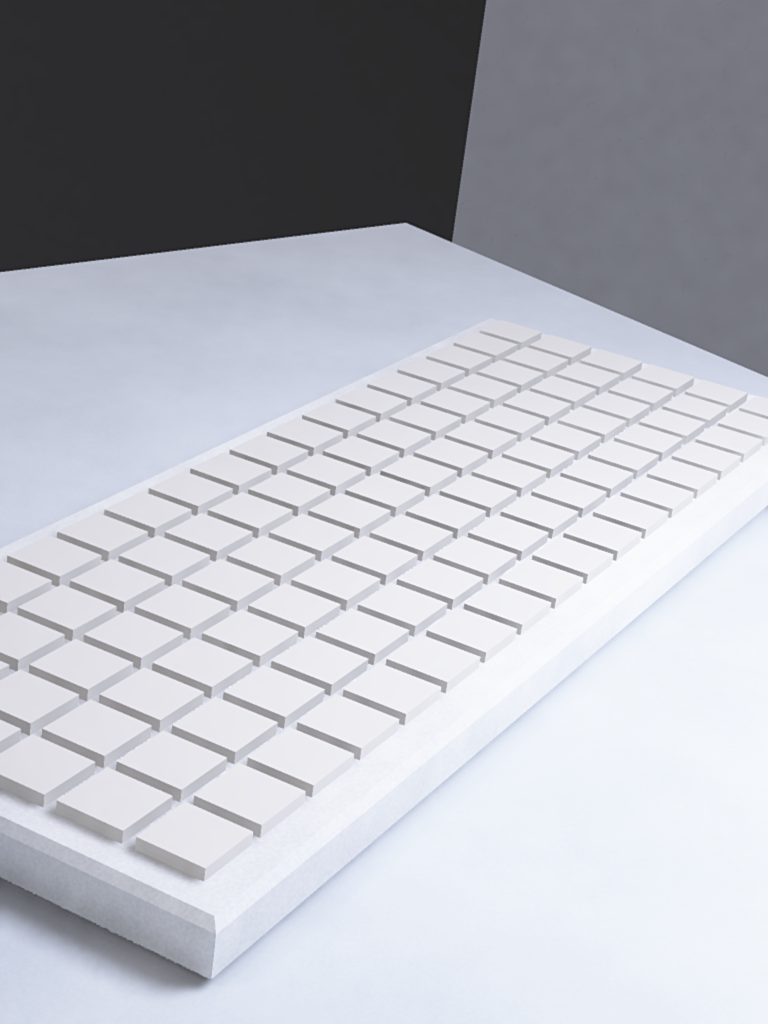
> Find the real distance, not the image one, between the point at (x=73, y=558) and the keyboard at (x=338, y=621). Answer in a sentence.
The direct distance between the point at (x=73, y=558) and the keyboard at (x=338, y=621) works out to 2.6 inches.
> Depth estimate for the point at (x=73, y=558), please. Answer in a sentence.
Along the camera's viewing axis, the point at (x=73, y=558) is 18.9 inches out.
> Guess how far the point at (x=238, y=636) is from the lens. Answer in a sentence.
By my estimate, the point at (x=238, y=636) is 17.8 inches from the camera.
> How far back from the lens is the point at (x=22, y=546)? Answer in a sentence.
Seen from the camera, the point at (x=22, y=546) lies at a depth of 19.2 inches.
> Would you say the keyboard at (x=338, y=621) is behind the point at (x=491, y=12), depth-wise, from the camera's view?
nope
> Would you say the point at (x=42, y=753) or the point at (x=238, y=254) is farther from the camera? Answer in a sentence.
Ranking the point at (x=42, y=753) and the point at (x=238, y=254) by depth, the farther comes out as the point at (x=238, y=254).
